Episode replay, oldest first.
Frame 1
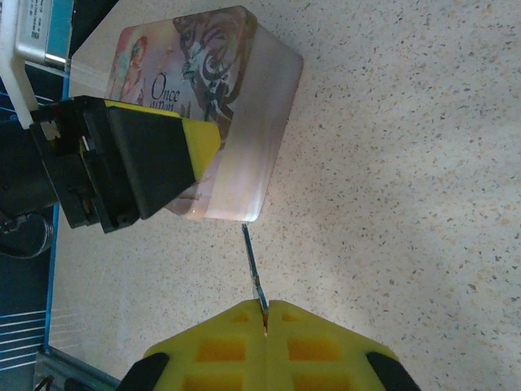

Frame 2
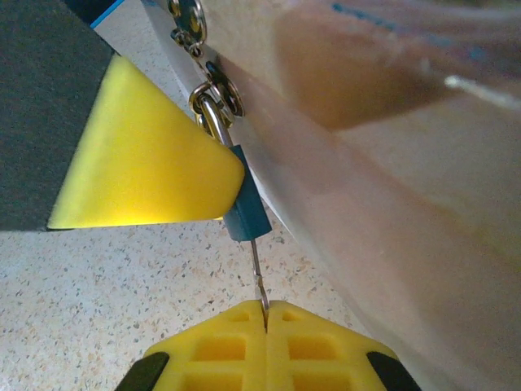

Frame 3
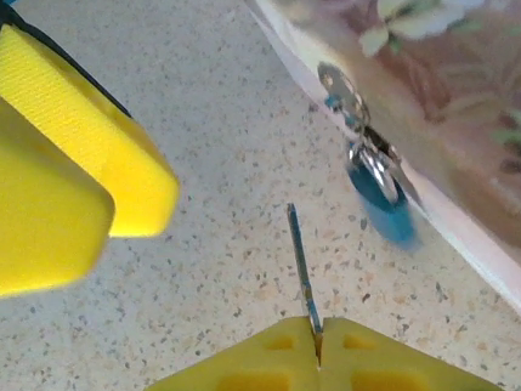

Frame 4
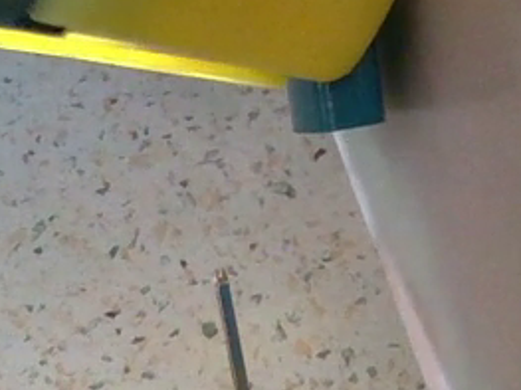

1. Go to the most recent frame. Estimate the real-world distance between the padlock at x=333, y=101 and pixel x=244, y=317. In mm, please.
85 mm
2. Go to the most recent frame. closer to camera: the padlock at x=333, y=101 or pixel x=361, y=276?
the padlock at x=333, y=101
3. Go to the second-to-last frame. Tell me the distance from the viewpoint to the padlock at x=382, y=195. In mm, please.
141 mm
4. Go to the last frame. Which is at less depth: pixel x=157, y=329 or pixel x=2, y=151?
pixel x=157, y=329
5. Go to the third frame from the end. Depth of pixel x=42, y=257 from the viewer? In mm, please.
252 mm
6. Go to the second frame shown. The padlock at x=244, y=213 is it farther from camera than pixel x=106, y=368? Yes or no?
no
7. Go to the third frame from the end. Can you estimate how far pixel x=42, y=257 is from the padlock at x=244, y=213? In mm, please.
243 mm
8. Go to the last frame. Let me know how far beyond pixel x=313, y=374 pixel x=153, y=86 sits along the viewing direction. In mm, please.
42 mm
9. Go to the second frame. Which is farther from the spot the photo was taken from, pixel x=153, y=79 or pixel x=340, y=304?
pixel x=153, y=79
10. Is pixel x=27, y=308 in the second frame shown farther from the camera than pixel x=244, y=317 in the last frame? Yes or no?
yes
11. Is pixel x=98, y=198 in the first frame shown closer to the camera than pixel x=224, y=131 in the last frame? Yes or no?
yes
